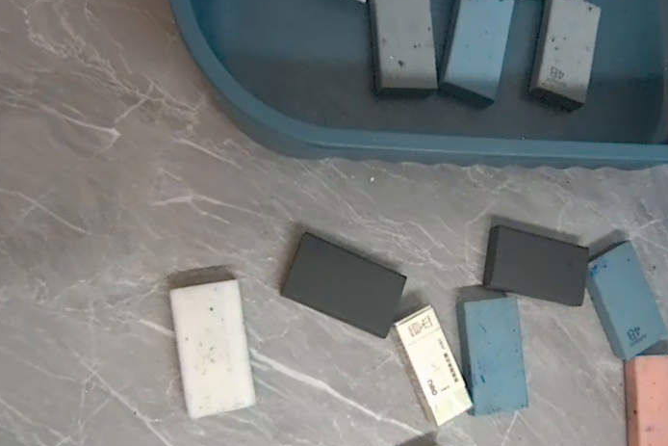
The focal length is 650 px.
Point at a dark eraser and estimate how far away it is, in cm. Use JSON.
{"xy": [338, 281], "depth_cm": 25.2}
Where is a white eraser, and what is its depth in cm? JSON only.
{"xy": [209, 309], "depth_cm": 23.6}
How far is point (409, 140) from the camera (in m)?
0.204
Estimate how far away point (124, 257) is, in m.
0.239
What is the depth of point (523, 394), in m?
0.269
